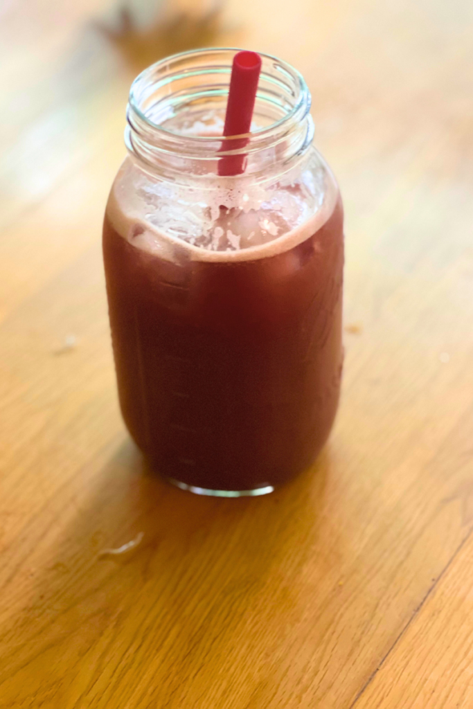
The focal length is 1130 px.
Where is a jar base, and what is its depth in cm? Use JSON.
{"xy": [221, 492], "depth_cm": 49.6}
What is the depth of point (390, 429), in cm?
51.9
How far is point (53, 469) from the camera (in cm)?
50.5
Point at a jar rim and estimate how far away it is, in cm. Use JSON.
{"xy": [215, 51], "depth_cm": 45.9}
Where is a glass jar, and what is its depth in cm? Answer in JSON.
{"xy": [224, 279], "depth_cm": 42.0}
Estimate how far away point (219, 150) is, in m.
0.41
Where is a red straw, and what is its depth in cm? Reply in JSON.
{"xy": [239, 109], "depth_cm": 41.3}
